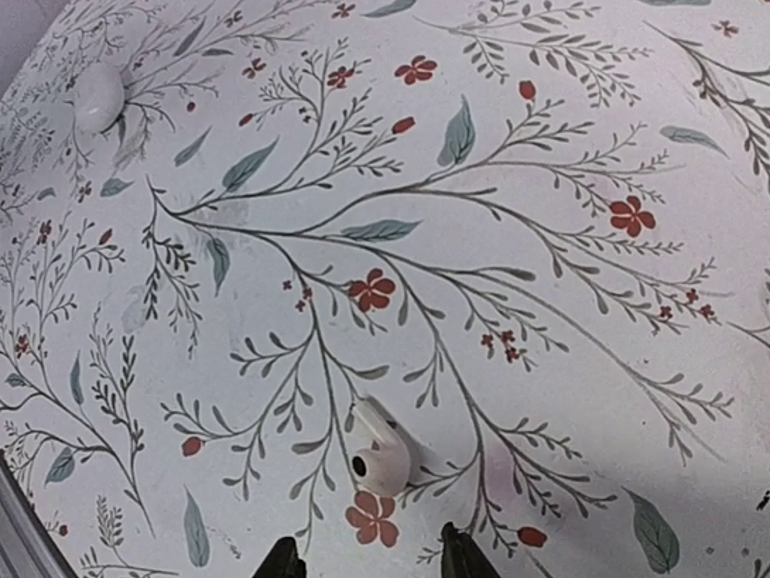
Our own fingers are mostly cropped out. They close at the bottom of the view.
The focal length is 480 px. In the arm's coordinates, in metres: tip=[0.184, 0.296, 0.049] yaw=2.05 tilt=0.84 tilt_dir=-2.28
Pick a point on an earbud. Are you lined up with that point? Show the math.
Earbud: pixel (382, 467)
Spot straight below the gripper: (429, 529)
Error right in the image ≈ -0.009 m
Error up in the image ≈ 0.019 m
Image right, in the arm's axes = (cos(yaw), sin(yaw)) = (cos(2.05), sin(2.05)) = (-0.461, 0.887)
Image up, in the arm's axes = (-sin(yaw), cos(yaw)) = (-0.887, -0.461)
Move = error right * image right + error up * image up = -0.009 * (-0.461, 0.887) + 0.019 * (-0.887, -0.461) = (-0.013, -0.017) m
New position = tip + move = (0.184, 0.296) + (-0.013, -0.017) = (0.171, 0.279) m
Distance to move = sqrt((-0.013)^2 + (-0.017)^2) = 0.021 m
Lined up (within 0.02 m)? 0.021 >= 0.02, so no
